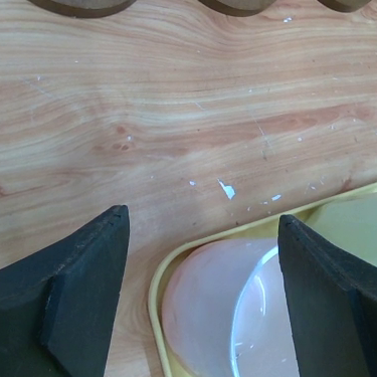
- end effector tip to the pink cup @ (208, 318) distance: 0.06 m.
